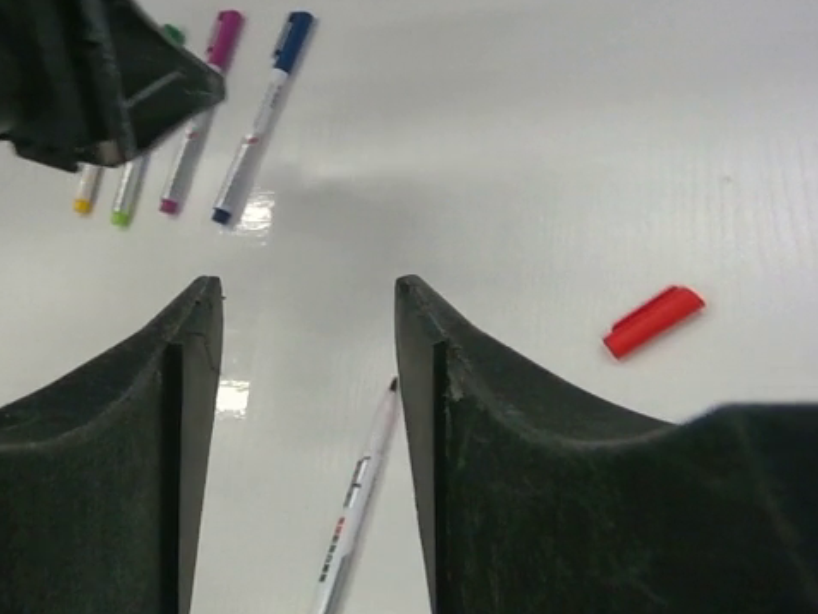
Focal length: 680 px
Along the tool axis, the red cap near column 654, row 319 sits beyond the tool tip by 60 mm.
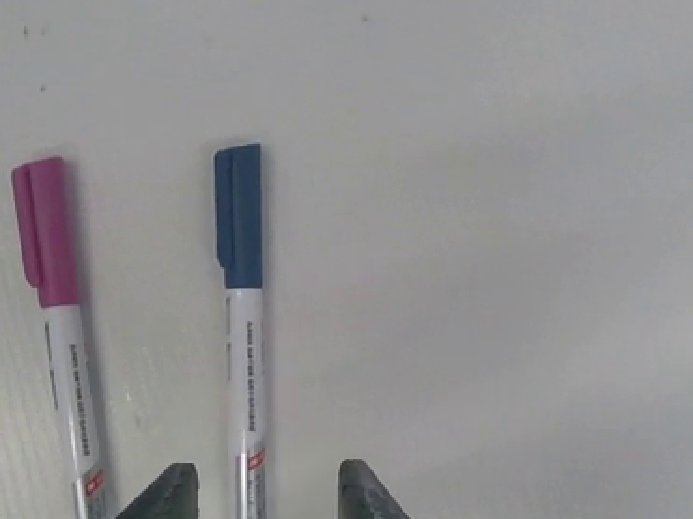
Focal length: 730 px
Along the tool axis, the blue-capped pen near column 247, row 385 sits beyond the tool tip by 52 mm.
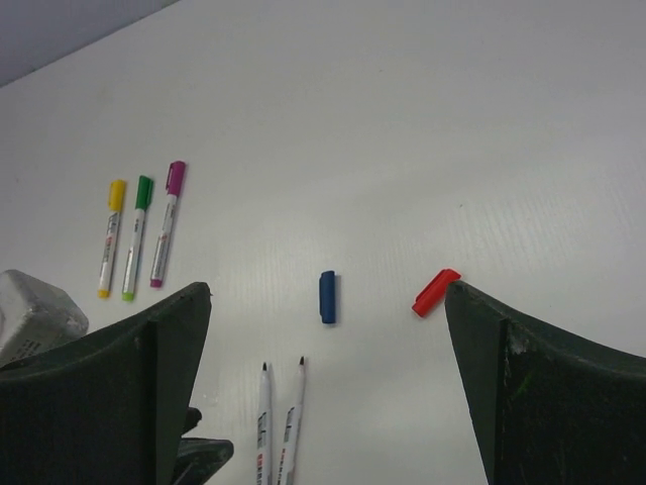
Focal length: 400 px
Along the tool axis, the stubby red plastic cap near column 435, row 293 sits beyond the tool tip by 72 mm.
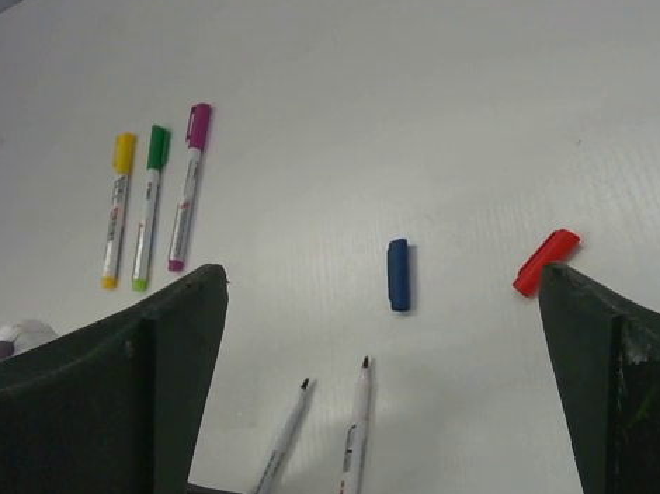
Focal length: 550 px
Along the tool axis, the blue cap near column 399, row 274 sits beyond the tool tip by 95 mm.
